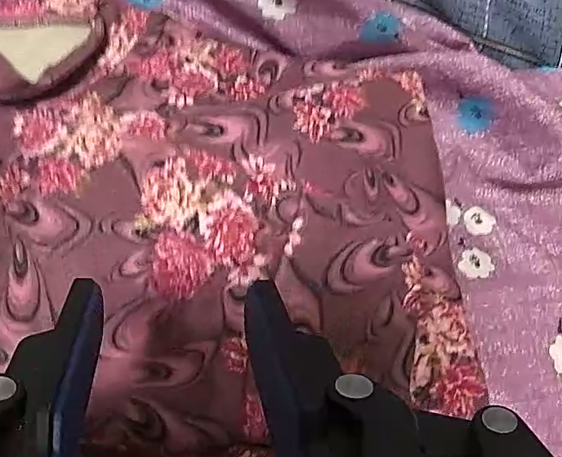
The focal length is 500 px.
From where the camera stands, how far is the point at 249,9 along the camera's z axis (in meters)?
0.25

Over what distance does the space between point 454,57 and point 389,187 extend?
0.302 ft

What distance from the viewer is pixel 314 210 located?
19.7 cm

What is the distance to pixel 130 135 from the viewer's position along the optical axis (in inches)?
8.01

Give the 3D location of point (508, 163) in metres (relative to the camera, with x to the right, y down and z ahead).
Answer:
(0.119, -0.029, 0.240)

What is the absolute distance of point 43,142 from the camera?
19.3 cm

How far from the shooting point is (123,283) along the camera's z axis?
16.2 cm

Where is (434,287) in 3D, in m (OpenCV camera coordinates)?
(0.061, 0.024, 0.192)

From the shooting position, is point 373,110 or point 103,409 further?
point 373,110

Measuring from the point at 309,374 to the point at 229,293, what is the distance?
0.08 meters

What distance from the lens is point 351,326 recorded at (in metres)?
0.17

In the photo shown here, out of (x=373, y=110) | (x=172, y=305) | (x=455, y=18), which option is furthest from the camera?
(x=455, y=18)

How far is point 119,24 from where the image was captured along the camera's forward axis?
0.24 meters

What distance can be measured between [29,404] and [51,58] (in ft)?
0.66

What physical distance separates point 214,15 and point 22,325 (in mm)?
197

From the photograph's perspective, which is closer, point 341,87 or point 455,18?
point 341,87

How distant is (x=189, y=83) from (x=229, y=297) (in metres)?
0.12

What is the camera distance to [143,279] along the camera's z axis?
0.17 metres

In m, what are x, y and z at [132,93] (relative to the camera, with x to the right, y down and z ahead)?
(-0.069, -0.063, 0.222)

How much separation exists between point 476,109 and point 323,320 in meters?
0.15

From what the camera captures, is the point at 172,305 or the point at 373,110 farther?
the point at 373,110

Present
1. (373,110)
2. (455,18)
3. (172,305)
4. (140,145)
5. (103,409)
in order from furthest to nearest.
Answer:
(455,18) → (373,110) → (140,145) → (172,305) → (103,409)

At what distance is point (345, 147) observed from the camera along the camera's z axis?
0.22m
